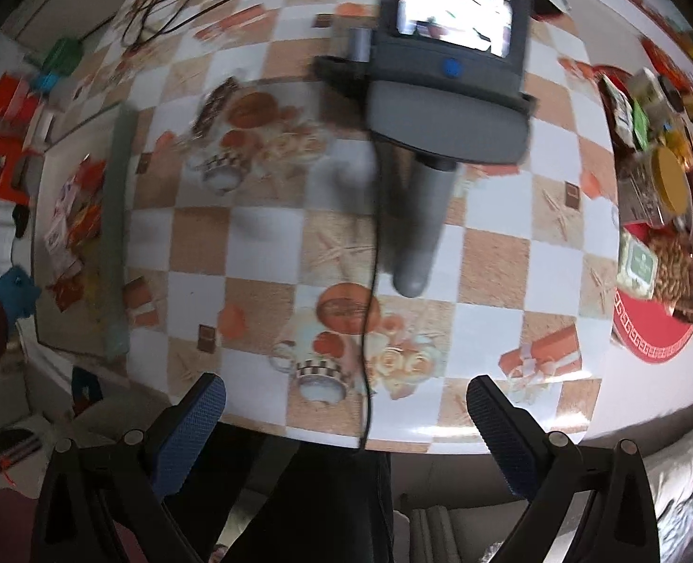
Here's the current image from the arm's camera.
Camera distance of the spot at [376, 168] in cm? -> The distance between the lens and the spot at [376, 168] is 20.0 cm.
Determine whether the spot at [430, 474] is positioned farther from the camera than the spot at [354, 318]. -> yes
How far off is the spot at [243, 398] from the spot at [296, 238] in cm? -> As the crow flies, the spot at [296, 238] to the spot at [243, 398] is 13.6 cm.
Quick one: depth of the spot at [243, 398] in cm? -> Along the camera's viewing axis, the spot at [243, 398] is 21.6 cm out.
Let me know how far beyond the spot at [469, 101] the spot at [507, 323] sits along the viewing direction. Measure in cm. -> The depth offset of the spot at [507, 323] relative to the spot at [469, 101] is 10.0 cm.
